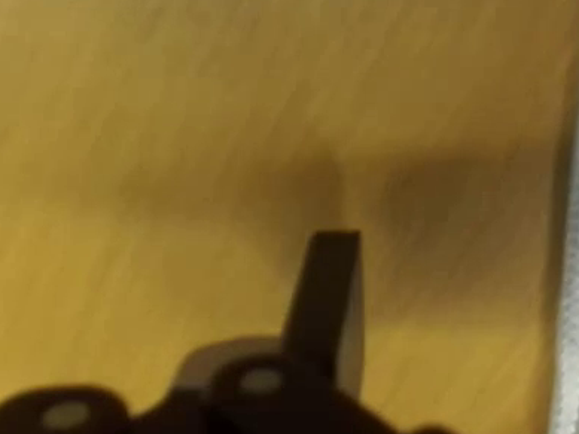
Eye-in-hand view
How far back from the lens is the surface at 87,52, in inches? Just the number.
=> 6.4
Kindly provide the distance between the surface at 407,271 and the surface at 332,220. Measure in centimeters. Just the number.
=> 1.4
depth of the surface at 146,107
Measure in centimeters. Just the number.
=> 16.6
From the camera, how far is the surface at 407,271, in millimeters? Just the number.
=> 171
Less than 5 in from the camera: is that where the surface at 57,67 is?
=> No.
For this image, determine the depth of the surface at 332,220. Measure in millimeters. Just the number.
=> 169
